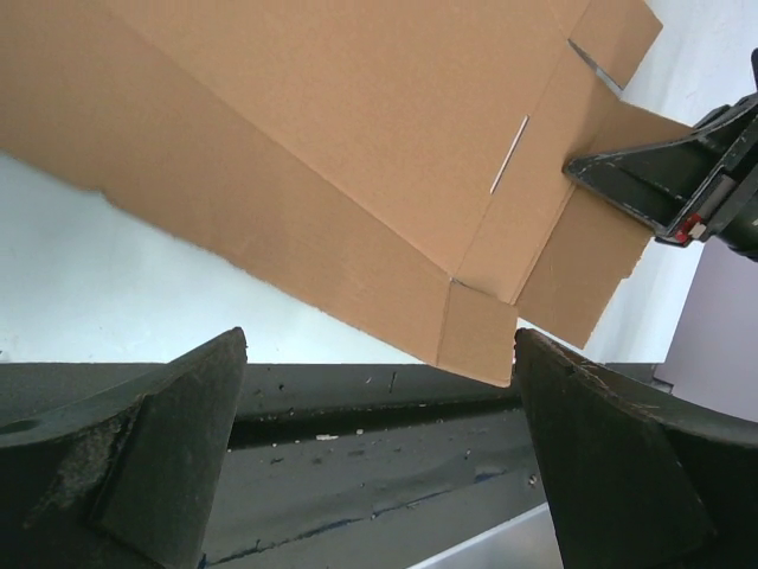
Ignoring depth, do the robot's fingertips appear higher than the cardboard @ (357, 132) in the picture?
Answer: no
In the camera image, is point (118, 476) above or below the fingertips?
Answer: below
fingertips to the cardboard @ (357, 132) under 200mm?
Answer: yes
